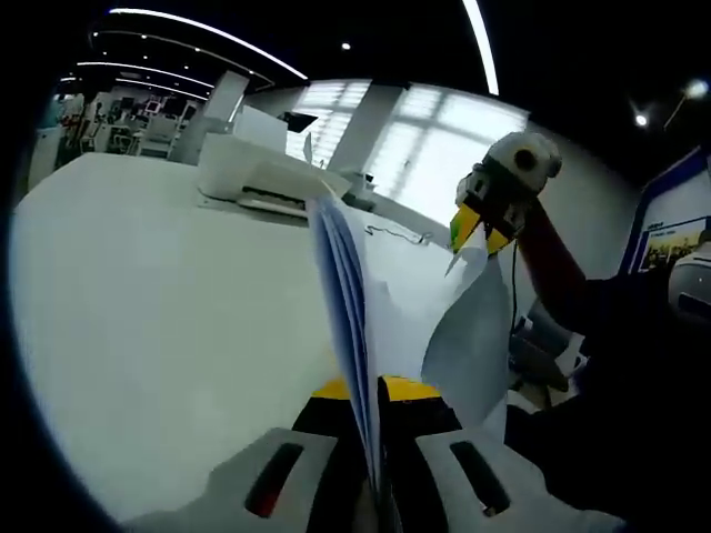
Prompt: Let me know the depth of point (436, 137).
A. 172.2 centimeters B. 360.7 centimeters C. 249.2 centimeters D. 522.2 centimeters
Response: C

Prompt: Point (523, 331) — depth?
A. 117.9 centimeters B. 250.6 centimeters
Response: A

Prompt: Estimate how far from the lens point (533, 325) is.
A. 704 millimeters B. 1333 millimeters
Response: B

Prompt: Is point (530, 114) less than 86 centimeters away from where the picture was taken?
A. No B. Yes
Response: A

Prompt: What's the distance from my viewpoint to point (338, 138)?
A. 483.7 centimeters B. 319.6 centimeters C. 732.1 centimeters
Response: B

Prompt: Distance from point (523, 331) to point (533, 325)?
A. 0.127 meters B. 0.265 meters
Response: B

